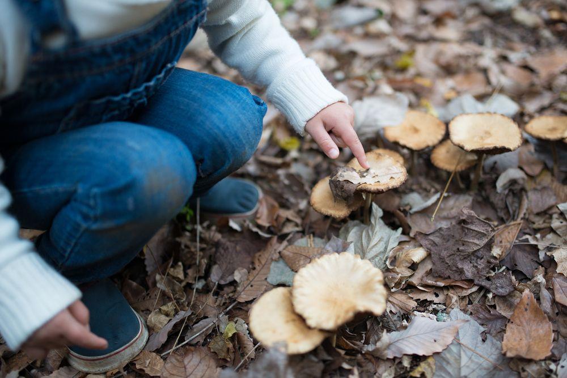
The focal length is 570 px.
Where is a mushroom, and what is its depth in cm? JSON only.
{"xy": [338, 291], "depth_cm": 51.8}
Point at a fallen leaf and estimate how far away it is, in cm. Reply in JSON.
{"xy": [416, 339], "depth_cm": 55.3}
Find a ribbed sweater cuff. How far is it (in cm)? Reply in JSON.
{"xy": [303, 93], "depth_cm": 62.5}
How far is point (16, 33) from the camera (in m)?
0.448
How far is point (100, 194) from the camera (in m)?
0.478
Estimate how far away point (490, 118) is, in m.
0.689
